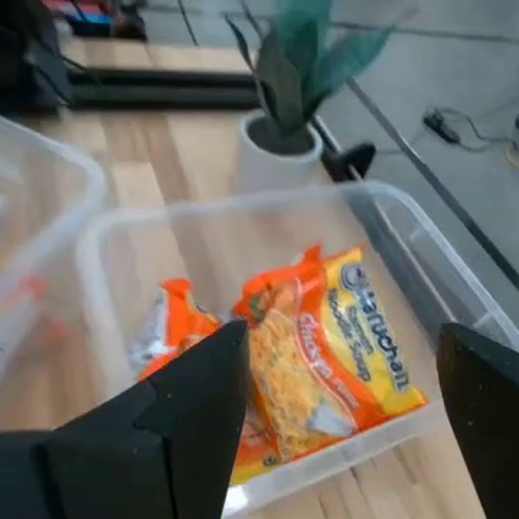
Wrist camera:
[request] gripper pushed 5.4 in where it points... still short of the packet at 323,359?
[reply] Yes.
